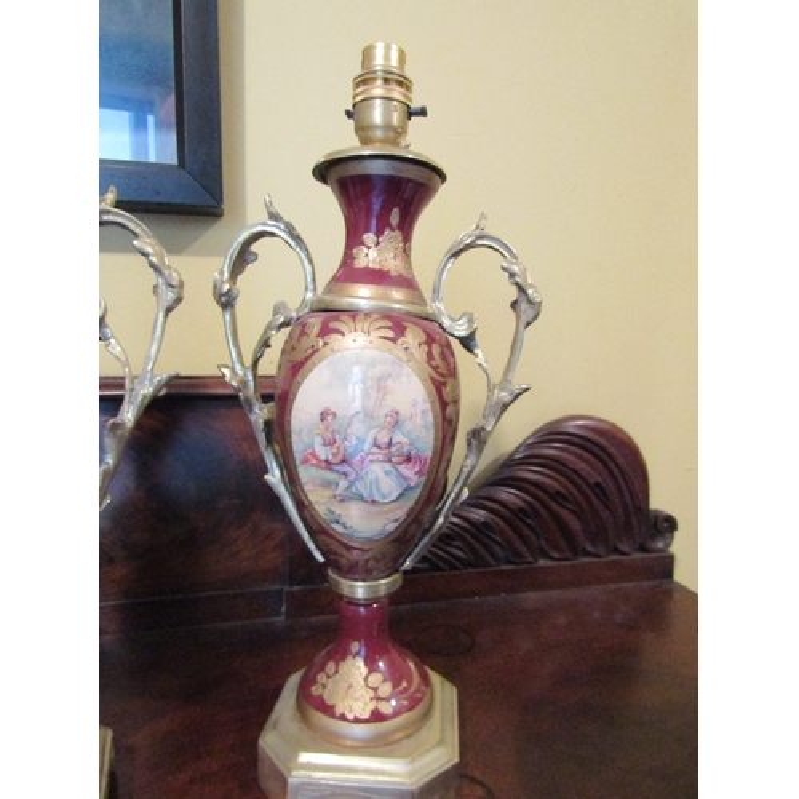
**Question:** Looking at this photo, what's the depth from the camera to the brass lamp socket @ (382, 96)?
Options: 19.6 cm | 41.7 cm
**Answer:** 41.7 cm

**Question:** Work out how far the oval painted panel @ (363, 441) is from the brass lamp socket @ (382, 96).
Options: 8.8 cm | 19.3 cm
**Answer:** 19.3 cm

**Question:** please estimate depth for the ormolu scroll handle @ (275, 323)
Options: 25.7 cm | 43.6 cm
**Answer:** 43.6 cm

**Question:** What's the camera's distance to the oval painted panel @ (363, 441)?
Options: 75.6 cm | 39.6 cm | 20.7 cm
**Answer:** 39.6 cm

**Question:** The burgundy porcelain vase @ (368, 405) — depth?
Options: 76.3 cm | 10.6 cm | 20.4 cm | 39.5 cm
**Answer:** 39.5 cm

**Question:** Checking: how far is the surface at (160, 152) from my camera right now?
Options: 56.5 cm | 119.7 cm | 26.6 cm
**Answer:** 56.5 cm

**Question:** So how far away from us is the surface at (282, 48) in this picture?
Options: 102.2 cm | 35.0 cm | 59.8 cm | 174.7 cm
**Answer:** 59.8 cm

